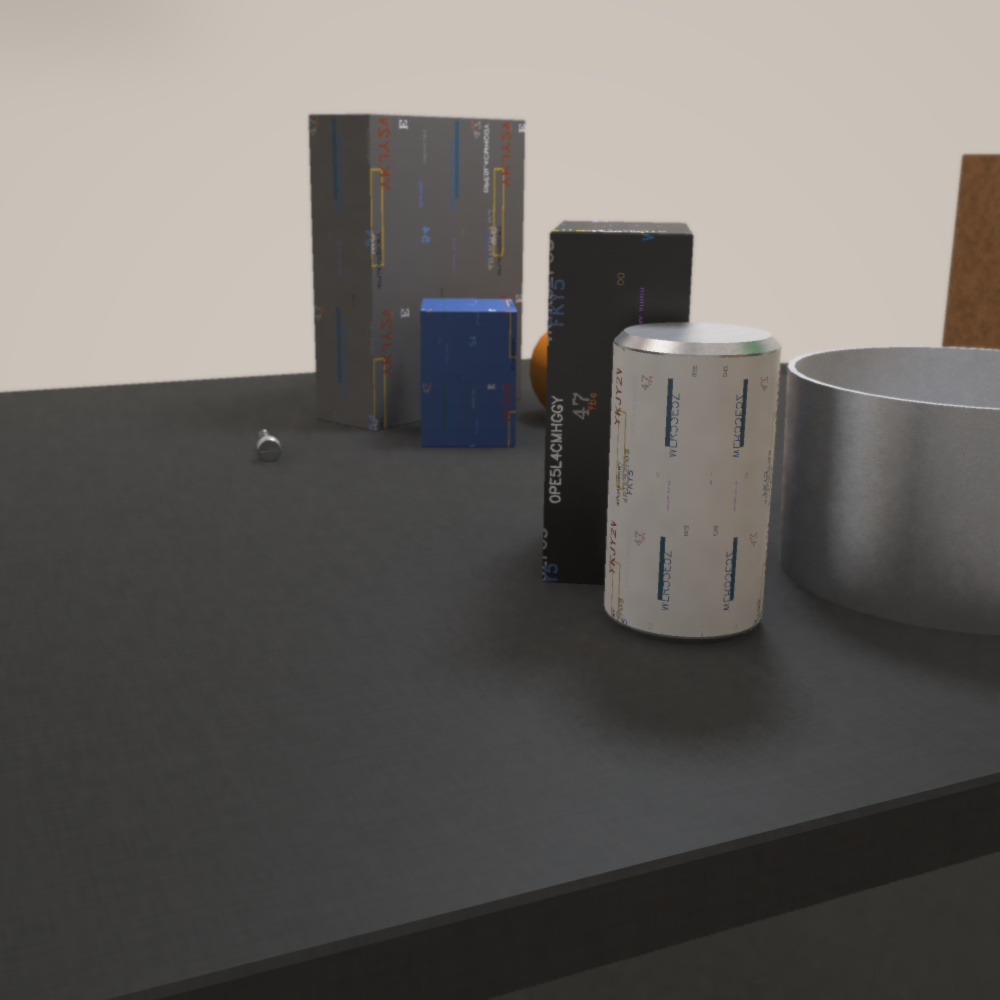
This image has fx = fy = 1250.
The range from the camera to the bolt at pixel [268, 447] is 0.786 m.
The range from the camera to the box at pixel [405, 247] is 0.867 m.
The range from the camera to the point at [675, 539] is 0.490 m.
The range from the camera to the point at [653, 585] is 0.499 m.
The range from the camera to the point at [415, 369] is 0.897 m.
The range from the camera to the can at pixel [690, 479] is 0.483 m.
